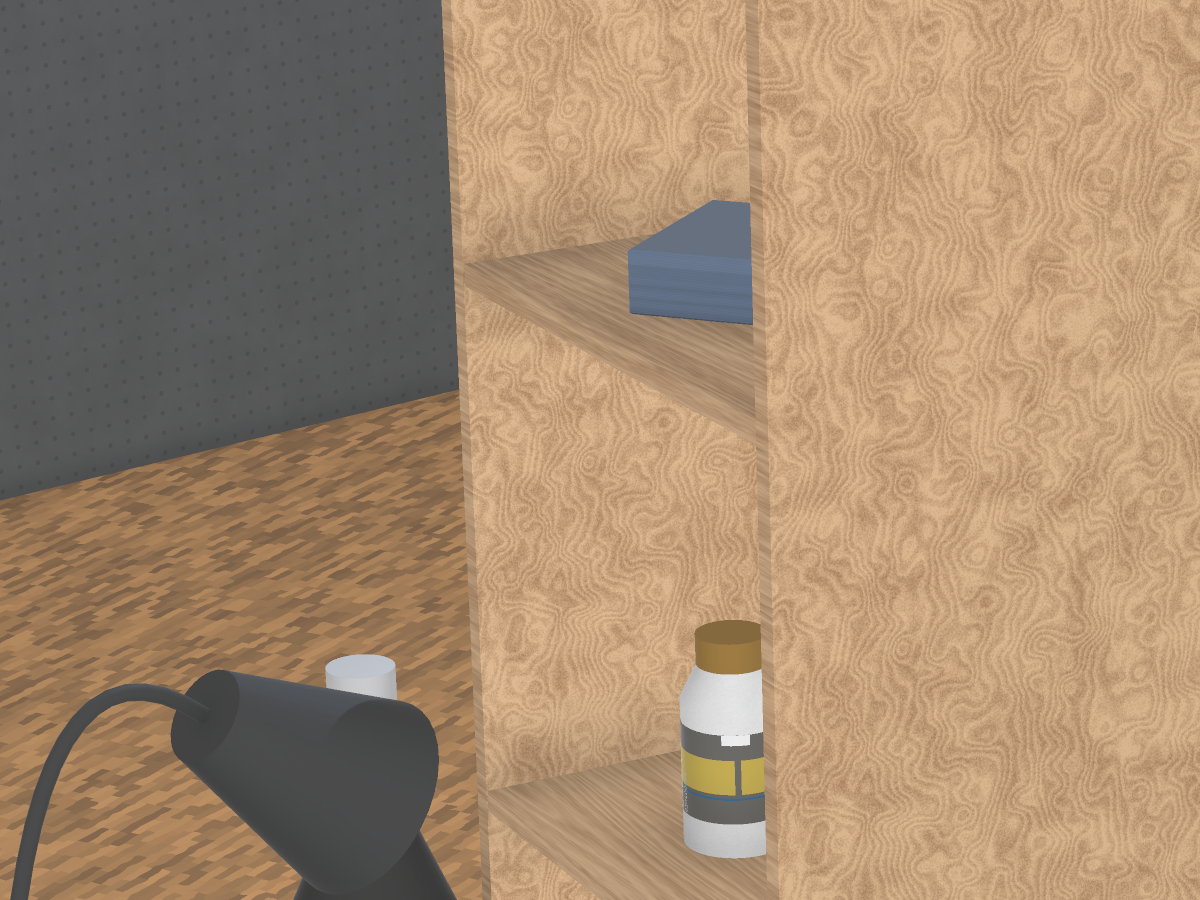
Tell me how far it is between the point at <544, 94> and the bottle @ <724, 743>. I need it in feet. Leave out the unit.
0.9
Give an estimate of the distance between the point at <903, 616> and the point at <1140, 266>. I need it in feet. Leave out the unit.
0.5
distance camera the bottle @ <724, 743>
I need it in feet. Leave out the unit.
5.9
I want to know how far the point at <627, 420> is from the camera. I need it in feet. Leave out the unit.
6.1
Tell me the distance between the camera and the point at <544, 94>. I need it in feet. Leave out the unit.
5.9
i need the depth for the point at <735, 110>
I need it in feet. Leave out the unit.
6.1
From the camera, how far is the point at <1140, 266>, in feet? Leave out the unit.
5.4
